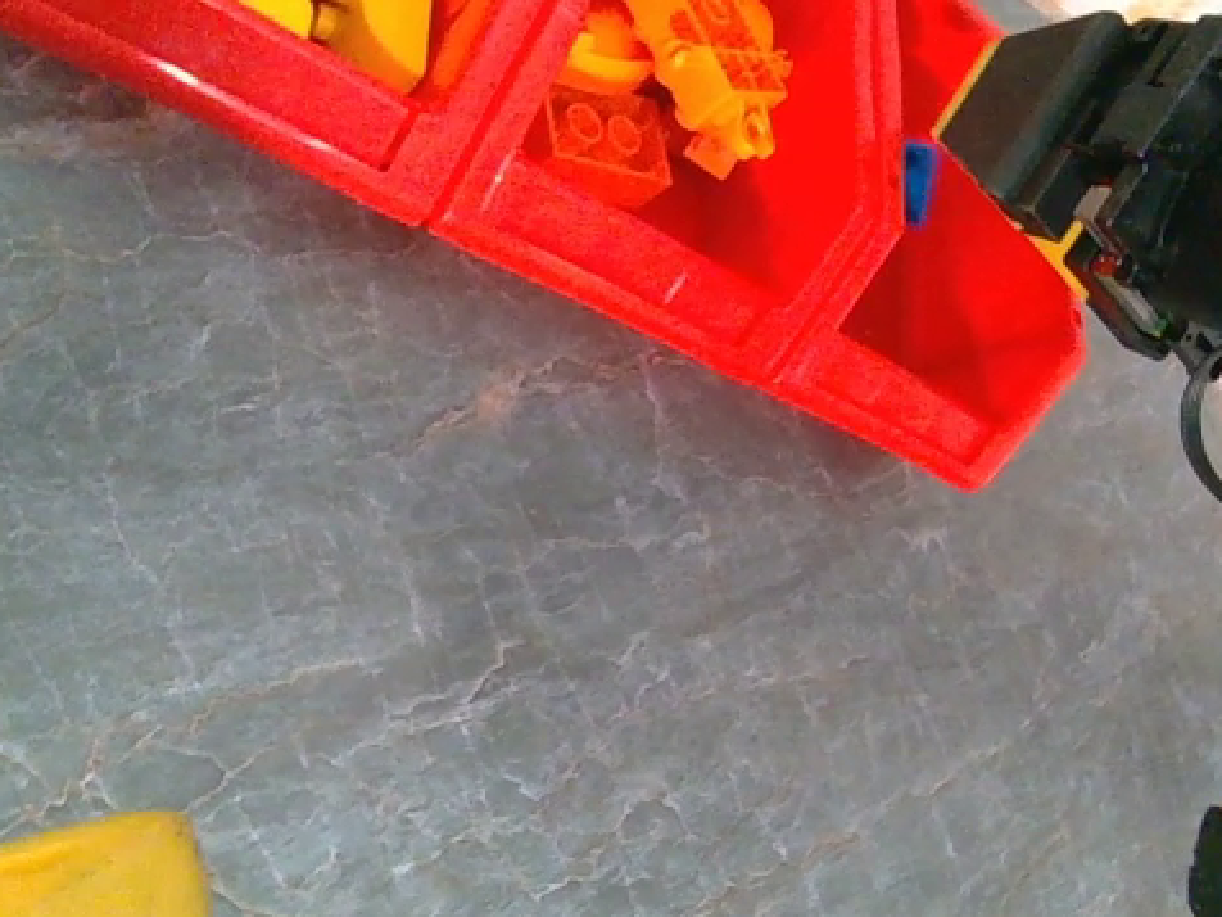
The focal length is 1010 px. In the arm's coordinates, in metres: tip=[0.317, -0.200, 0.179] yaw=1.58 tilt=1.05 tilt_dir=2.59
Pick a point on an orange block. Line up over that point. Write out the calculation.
Orange block: at (602, 142)
Where the gripper would land: (158, 870)
Offset right in the picture ≈ 0.087 m
Offset up in the picture ≈ 0.217 m
Picture right, in the arm's axes = (cos(yaw), sin(yaw)) = (cos(1.58), sin(1.58)) = (-0.009, 1.000)
Picture up, in the arm's axes = (-sin(yaw), cos(yaw)) = (-1.000, -0.009)
Move = offset right × picture right + offset up × picture up = 0.087 × (-0.009, 1.000) + 0.217 × (-1.000, -0.009) = (-0.218, 0.085) m
Target = tip + move = (0.317, -0.200) + (-0.218, 0.085) = (0.099, -0.115) m
Length of the move = √((-0.218)² + 0.085²) = 0.234 m
Already lined up (within 0.02 m)? 0.234 ≥ 0.02, so no
